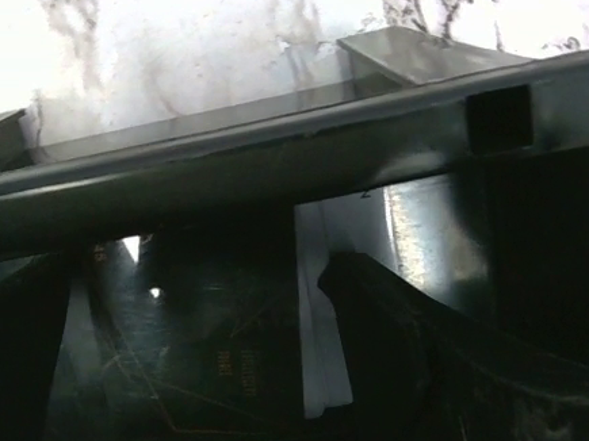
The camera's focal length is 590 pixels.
Distance of the spot at (207, 254) from the lens?
Answer: approx. 152 millimeters
How far into the scene is the spot at (103, 234), counting from the camera?
Answer: approx. 73 millimeters
For this image, determine the depth of the spot at (206, 6).
Answer: approx. 133 millimeters
How far is the spot at (190, 79) from me, looking through this camera?
Answer: approx. 138 millimeters
How far from the camera would you say the spot at (431, 203) is?
Answer: approx. 151 millimeters
